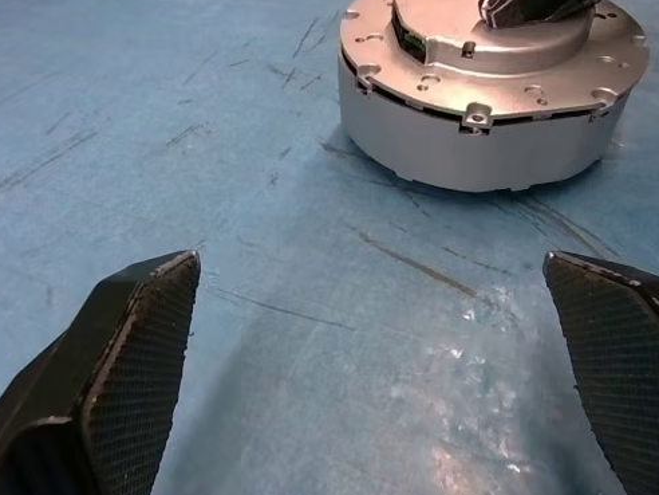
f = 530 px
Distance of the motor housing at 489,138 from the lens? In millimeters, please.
144 mm
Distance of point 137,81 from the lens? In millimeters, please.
248 mm
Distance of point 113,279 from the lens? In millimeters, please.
80 mm
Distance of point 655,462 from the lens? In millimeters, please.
73 mm
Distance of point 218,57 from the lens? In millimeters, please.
258 mm
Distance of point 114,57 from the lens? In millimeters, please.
270 mm
